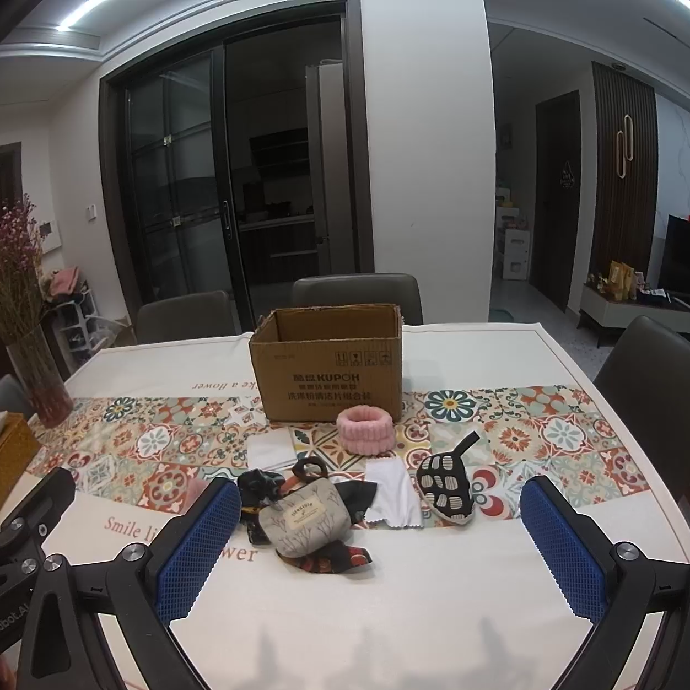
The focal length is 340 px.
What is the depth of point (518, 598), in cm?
28.8
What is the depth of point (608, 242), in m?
2.067
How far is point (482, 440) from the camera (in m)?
0.501
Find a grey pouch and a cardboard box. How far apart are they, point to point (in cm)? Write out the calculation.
Grey pouch: at (309, 518), depth ≈ 35.5 cm
Cardboard box: at (321, 361), depth ≈ 48.5 cm
Offset across the image ≈ 18.2 cm
Depth offset = 48.5 − 35.5 = 13.0 cm
Distance = √(offset across the image² + depth offset²) = √(18.2² + 13.0²) = 22.4 cm
